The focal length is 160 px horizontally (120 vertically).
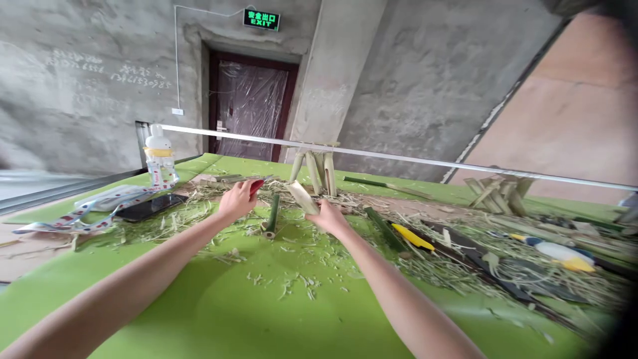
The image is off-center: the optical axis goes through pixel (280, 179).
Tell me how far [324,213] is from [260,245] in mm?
164

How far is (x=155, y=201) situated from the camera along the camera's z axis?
0.594 meters

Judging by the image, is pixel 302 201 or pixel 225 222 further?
pixel 302 201

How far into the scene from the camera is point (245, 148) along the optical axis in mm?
2163

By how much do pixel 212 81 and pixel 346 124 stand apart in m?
1.666

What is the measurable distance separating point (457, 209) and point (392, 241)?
725mm

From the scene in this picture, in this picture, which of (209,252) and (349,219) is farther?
(349,219)

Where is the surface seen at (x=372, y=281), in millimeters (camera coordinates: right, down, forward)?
(146, 215, 251)

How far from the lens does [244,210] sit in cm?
33.9

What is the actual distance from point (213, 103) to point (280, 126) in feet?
2.774

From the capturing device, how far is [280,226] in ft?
1.359

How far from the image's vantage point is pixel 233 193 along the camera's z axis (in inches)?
13.87

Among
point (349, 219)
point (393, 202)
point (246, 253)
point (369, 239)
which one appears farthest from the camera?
point (393, 202)

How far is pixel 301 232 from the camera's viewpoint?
40.3 centimetres

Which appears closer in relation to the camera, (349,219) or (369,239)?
(369,239)

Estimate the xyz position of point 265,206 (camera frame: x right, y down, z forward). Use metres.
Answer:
(-0.051, 0.121, 0.520)

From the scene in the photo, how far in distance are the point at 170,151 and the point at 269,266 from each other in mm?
552

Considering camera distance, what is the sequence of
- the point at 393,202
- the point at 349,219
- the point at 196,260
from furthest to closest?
1. the point at 393,202
2. the point at 349,219
3. the point at 196,260

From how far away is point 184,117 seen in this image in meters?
1.788

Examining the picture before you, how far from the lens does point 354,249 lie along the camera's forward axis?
0.927ft

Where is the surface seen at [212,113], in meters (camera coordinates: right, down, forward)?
(-0.820, -1.056, 1.916)

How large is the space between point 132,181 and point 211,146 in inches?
67.86

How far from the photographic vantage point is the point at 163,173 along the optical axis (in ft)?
1.848
